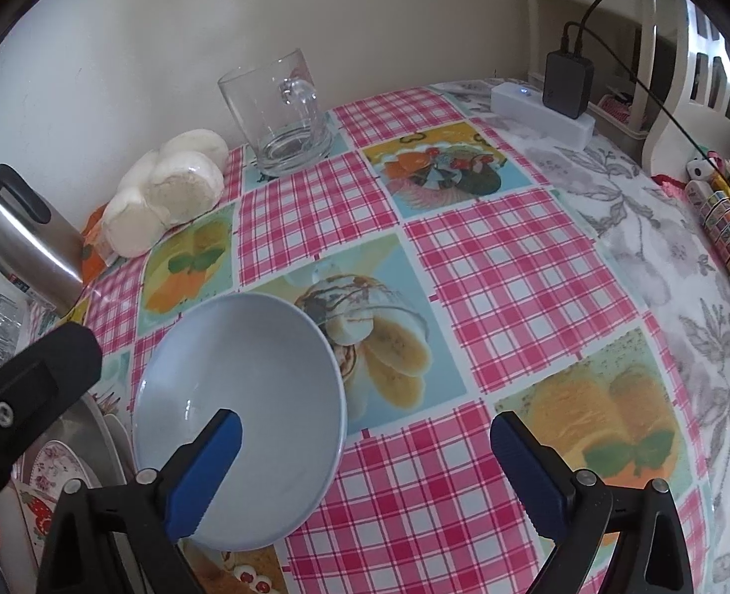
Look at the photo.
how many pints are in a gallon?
8 pints
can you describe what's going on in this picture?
a robot gripper with two dark fingers is reaching over a table covered in a pink checked cloth with food pictures on it. there's a smooth, pale round dish near the left finger, and a clear glass mug sits further back by the wall. dishes and a metal container are crowded along the left side, and a black plug sits in a white power strip at the back right.
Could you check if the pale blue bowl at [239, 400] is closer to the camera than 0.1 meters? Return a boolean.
False
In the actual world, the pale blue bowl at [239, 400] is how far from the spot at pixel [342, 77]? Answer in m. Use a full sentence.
The segment joining the pale blue bowl at [239, 400] and the spot at pixel [342, 77] has a length of 0.42 meters.
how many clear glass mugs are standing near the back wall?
just one
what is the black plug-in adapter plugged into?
a white power strip
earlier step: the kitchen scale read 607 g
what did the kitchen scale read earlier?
the scale read 607 g.
